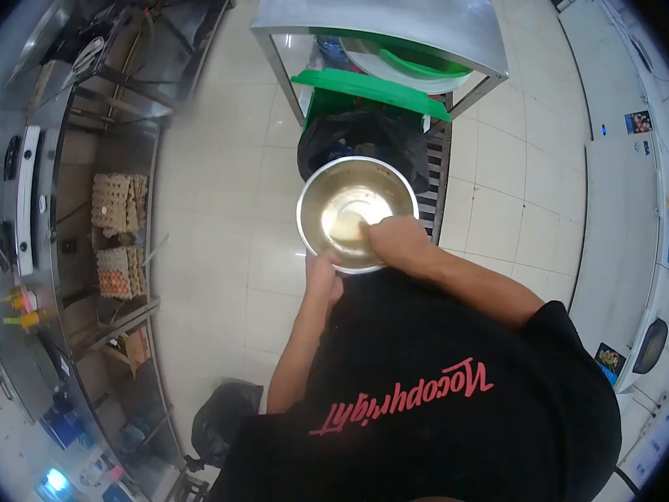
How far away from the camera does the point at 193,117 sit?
1206 mm

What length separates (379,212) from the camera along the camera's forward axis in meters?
0.562

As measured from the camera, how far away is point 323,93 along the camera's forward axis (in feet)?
2.365

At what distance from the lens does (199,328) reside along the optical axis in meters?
1.496

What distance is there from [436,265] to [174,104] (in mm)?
1621

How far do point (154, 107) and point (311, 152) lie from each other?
1.149 m

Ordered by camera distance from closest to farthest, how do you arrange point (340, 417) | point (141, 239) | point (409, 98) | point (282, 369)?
point (340, 417), point (282, 369), point (409, 98), point (141, 239)

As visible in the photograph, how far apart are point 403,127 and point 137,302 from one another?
1.674 meters

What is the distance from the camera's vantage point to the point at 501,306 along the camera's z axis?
28.2 centimetres

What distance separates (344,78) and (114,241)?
1612 mm

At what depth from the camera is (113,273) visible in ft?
3.554

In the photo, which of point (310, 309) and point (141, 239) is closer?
point (310, 309)

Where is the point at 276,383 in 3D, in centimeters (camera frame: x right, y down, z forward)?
(-9.7, 22.7, 39.0)

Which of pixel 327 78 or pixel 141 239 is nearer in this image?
pixel 327 78

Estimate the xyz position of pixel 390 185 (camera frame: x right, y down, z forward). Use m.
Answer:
(0.119, -0.139, 0.523)

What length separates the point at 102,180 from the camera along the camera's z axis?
0.963m

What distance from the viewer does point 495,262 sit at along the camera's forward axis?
135.7 cm

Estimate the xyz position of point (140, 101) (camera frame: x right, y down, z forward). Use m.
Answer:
(-1.110, -0.890, 0.983)

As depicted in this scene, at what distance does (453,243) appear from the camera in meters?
1.346

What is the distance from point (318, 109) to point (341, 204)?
394 mm

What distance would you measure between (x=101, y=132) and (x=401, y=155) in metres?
2.133

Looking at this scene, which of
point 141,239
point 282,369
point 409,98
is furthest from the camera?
point 141,239
